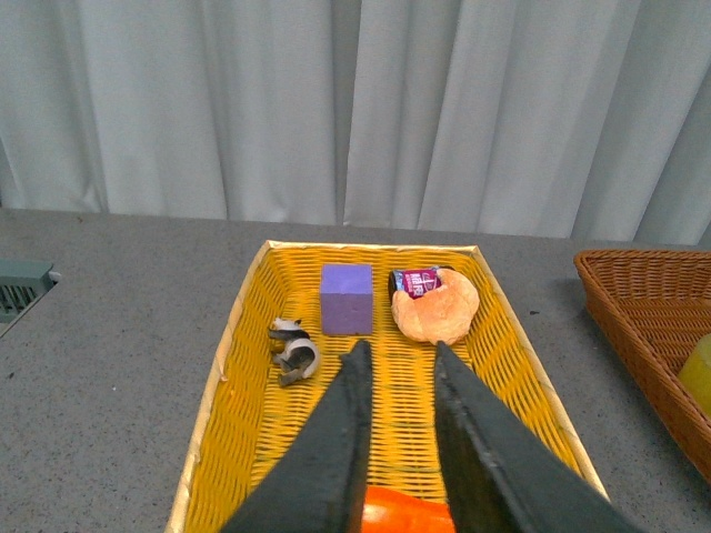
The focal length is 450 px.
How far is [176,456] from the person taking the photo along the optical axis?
375mm

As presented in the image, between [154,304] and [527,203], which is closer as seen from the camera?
[154,304]

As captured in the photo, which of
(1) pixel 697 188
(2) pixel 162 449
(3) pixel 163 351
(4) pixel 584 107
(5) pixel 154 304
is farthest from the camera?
(1) pixel 697 188

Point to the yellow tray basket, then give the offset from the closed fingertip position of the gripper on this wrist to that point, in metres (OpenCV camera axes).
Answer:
(247, 298), offset (-0.123, 0.007, 0.362)

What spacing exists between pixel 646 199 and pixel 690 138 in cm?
10.4

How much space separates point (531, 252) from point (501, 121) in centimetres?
20.8

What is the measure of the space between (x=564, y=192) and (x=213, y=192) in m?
0.56

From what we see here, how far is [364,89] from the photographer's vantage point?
596mm

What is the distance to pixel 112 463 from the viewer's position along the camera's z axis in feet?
1.20

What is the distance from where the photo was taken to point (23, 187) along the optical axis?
28.23 inches

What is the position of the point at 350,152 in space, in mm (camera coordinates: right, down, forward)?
(-7, -178, 650)

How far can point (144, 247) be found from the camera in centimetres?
65.9

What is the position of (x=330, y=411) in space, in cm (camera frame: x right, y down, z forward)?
(-0.4, 2.3, 7.4)

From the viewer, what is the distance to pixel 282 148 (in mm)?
669

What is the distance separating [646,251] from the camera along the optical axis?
1.901ft

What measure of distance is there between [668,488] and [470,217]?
0.46 meters

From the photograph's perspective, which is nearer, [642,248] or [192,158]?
[192,158]

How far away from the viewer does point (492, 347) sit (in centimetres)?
45.5
